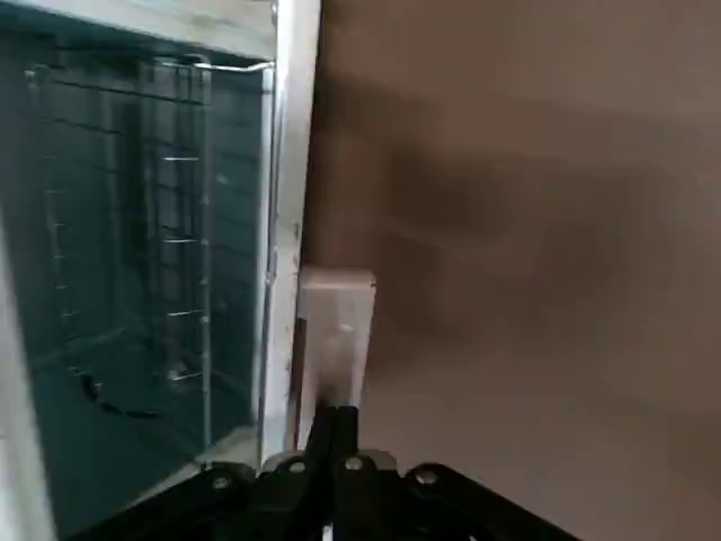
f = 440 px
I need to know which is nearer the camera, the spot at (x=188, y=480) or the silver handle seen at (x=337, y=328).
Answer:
the spot at (x=188, y=480)
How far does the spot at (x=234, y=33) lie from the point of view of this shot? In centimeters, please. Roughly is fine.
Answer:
16 centimeters
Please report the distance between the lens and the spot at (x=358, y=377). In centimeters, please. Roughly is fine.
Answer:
16 centimeters
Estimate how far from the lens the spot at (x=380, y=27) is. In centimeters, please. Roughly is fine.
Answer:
23 centimeters
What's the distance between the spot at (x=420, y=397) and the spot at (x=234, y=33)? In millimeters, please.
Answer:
222 millimeters
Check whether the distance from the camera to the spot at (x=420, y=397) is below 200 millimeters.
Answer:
no
